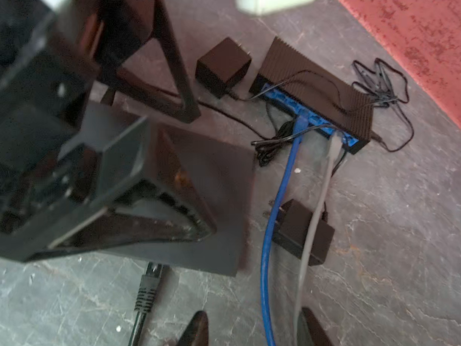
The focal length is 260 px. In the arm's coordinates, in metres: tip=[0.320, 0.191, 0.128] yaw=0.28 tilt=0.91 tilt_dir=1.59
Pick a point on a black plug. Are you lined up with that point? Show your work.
Black plug: pixel (148, 285)
Spot straight below the gripper: (196, 309)
Error right in the image ≈ -0.037 m
Error up in the image ≈ 0.016 m
Image right, in the arm's axes = (cos(yaw), sin(yaw)) = (cos(0.28), sin(0.28)) = (0.961, 0.276)
Image up, in the arm's axes = (-sin(yaw), cos(yaw)) = (-0.276, 0.961)
Move = error right × image right + error up × image up = -0.037 × (0.961, 0.276) + 0.016 × (-0.276, 0.961) = (-0.040, 0.005) m
Goal = tip + move = (0.320, 0.191) + (-0.040, 0.005) = (0.280, 0.196) m
Distance to move = √((-0.040)² + 0.005²) = 0.040 m
Lined up (within 0.02 m)? 0.040 ≥ 0.02, so no
